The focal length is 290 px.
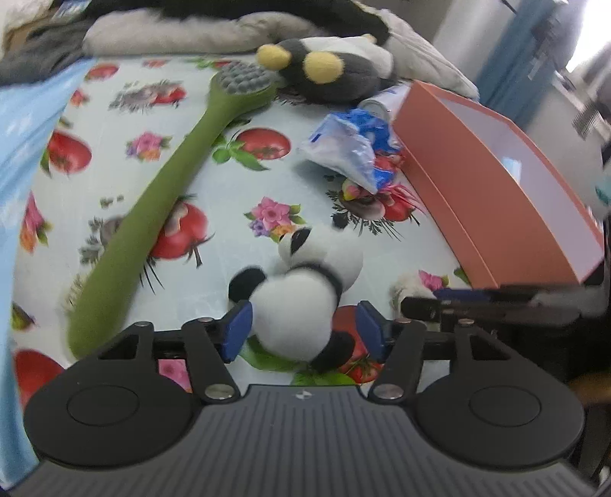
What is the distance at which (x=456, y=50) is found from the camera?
5.340 feet

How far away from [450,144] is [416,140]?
0.063 m

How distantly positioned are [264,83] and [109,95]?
24.9 cm

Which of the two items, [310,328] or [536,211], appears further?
[536,211]

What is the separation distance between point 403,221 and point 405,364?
278 mm

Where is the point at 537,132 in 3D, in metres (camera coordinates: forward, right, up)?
(1.702, 1.986, 0.921)

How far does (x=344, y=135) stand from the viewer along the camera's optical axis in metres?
0.286

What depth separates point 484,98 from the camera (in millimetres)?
1978

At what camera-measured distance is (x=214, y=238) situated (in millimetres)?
246

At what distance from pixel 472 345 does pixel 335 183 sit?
276 mm

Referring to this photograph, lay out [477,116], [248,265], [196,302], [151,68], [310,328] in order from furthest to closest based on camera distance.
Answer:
1. [477,116]
2. [151,68]
3. [248,265]
4. [196,302]
5. [310,328]

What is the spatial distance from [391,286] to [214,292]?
16.5 cm

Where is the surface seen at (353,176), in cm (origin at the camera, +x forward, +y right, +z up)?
(28.7, 5.0, 6.6)

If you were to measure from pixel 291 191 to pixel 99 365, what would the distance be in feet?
0.883

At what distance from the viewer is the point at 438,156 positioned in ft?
1.087

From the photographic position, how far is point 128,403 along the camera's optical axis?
0.048 metres

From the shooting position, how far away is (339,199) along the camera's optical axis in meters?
0.322

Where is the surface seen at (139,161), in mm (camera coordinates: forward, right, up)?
(274, -186, 89)

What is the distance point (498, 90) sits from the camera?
71.45 inches

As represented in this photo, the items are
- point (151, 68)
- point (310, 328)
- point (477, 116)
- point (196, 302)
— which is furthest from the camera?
point (477, 116)

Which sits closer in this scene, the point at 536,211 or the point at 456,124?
the point at 536,211

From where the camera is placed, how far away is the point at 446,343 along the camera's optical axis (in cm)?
8.9

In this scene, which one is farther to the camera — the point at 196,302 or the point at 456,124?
the point at 456,124
